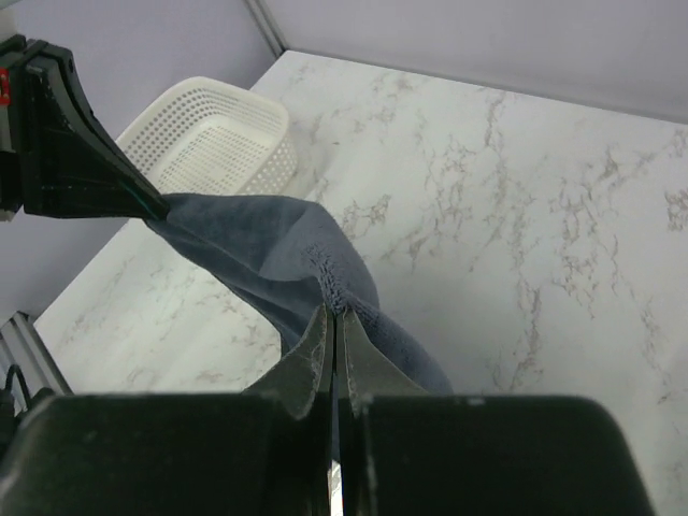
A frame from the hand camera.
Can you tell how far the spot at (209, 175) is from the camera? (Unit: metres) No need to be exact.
0.74 m.
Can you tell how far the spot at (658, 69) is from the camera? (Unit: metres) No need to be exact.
0.46 m.
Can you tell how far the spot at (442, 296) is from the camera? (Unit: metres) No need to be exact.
0.47 m.
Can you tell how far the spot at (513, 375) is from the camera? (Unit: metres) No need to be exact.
0.40 m.
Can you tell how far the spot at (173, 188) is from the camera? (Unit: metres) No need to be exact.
0.75 m.
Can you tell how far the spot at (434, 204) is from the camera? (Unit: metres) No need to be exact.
0.53 m.
